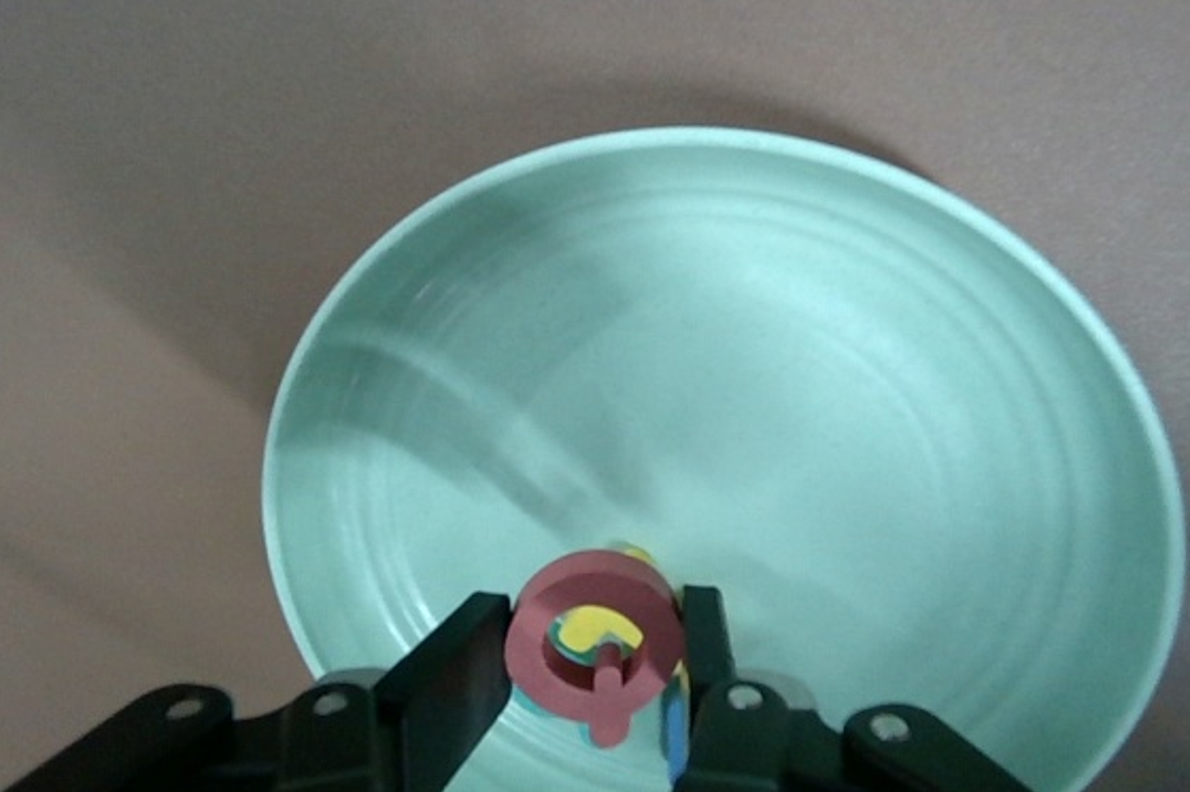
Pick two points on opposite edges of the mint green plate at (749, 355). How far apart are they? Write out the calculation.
True size ≈ 18.1 cm
Opposite edges: (292, 360), (1180, 515)
Size in the image = √((1180 - 292)² + (515 - 360)²) = 901 px
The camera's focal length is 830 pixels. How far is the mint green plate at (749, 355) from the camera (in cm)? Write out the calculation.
Depth = focal length · true size / size in the image = 830 · 18.1 / 901 = 16.7 cm
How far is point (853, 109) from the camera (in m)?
0.166
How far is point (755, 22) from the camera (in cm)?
16.2
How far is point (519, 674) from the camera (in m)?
0.150
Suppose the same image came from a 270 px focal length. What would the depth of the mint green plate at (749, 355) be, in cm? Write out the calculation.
Depth = focal length · true size / size in the image = 270 · 18.1 / 901 = 5.4 cm
